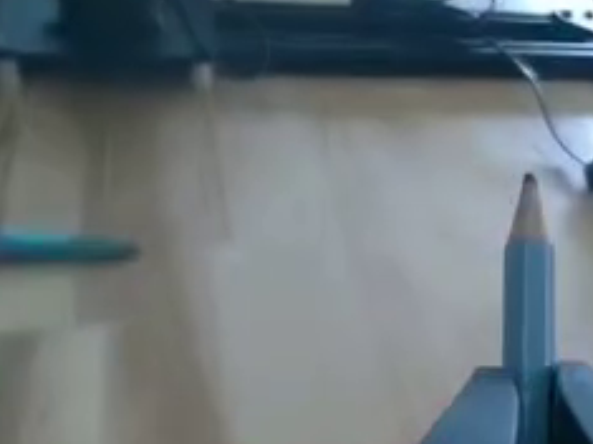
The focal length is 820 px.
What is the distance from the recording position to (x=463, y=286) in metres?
0.38

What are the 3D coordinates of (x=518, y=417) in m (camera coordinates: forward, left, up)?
(0.084, -0.024, -0.021)

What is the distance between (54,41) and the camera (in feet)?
1.62

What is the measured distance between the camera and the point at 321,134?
0.48m

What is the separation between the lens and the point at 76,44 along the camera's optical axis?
0.49 metres

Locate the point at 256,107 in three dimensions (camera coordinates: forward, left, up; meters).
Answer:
(0.507, 0.021, 0.068)

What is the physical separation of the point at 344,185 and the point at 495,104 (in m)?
0.15

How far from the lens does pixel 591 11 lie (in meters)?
0.64

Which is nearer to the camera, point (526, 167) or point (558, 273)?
point (558, 273)

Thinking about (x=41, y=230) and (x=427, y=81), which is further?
(x=427, y=81)

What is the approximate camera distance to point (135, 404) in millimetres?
315

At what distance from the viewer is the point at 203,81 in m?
0.53

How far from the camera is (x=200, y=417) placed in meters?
0.31

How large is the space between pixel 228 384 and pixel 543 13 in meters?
0.43

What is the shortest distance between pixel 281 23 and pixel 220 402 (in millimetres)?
331

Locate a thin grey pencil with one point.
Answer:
(526,281)

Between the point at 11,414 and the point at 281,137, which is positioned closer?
the point at 11,414

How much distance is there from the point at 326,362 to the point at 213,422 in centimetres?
5.3
